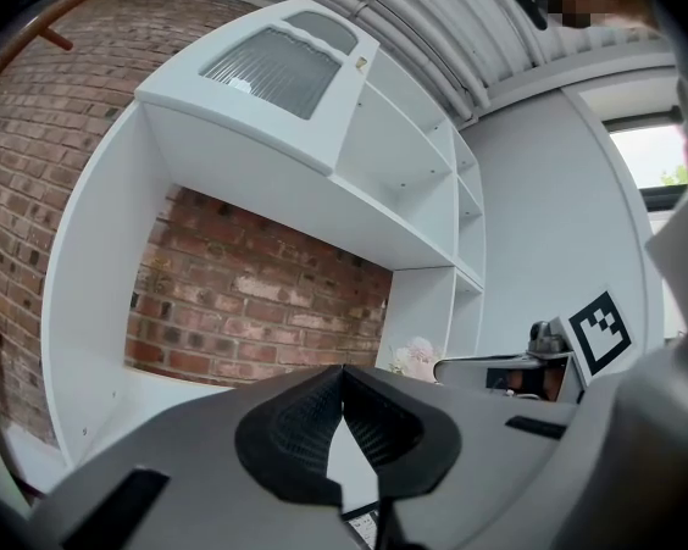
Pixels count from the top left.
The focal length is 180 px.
### Distance of point (218, 135) from the lens?
~18.0 cm

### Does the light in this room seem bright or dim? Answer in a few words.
Fairly bright, with daylight

### Depth of point (228, 189) from the viewer?
~31.8 cm

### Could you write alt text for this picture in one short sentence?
A wide-angle view past a gripper's dark fingers shows a white shelving unit with a ribbed glass door against a brick wall.

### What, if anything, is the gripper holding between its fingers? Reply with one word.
Nothing

### I need to know which of the brick wall at (251, 287) and point (471, 133) is farther from the camera.
point (471, 133)

